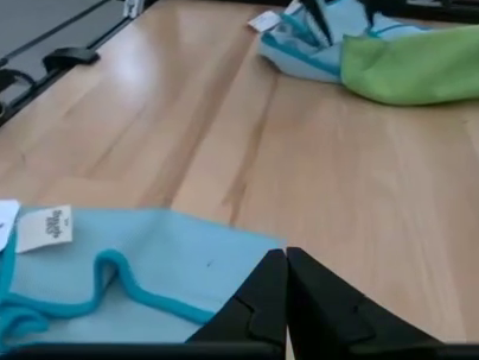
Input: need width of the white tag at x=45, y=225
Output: 3.3 cm
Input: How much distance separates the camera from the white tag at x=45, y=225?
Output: 23.1 cm
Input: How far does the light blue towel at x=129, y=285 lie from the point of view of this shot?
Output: 21.1 cm
